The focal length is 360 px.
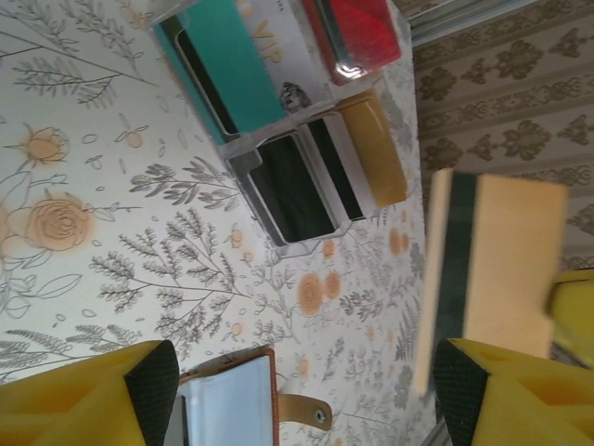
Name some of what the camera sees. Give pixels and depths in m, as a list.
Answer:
- tan card [506, 269]: 0.138 m
- rack [244, 172]: 0.272 m

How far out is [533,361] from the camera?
7.4 cm

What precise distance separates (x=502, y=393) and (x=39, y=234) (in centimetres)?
19.8

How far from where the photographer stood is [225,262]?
0.871 ft

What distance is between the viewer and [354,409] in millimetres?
395

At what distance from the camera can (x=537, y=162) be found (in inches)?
23.29

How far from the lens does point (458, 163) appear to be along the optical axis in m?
0.67

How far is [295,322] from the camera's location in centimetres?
32.5

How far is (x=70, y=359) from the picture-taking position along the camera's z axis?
18.0 centimetres

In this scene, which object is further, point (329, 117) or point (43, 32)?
point (329, 117)

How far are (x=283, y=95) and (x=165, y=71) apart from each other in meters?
0.08

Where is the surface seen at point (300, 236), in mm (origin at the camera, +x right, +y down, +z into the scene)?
(0, 10, 294)

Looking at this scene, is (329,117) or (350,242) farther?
(350,242)

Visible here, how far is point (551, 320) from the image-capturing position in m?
0.14

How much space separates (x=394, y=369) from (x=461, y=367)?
448mm

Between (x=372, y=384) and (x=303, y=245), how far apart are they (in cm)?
21.1

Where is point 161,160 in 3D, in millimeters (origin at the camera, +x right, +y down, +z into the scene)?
(-88, -40, 230)

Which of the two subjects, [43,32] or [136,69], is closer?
[43,32]
